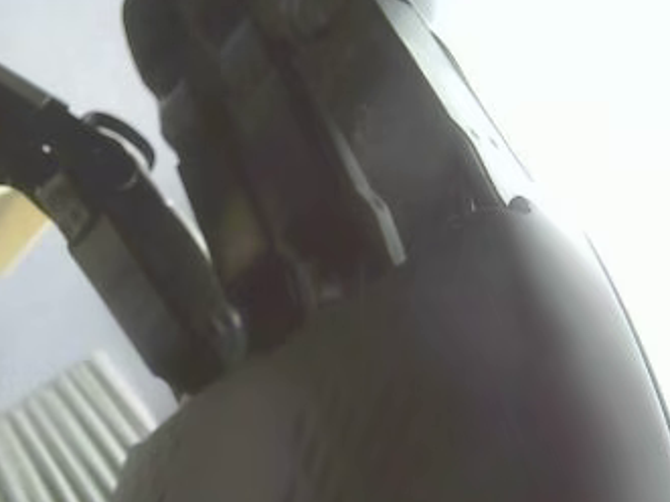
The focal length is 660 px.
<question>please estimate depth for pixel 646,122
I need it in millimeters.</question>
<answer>Depth: 297 millimeters.</answer>
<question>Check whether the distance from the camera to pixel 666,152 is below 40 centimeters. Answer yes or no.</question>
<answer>yes</answer>
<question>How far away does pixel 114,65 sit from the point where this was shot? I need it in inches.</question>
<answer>The camera is 10.6 inches from pixel 114,65.</answer>
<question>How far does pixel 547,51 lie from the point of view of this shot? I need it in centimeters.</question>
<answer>It's about 30.2 centimeters away.</answer>
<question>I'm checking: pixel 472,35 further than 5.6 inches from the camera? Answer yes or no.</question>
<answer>yes</answer>
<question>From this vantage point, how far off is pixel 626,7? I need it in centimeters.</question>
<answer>26.6 centimeters, roughly.</answer>
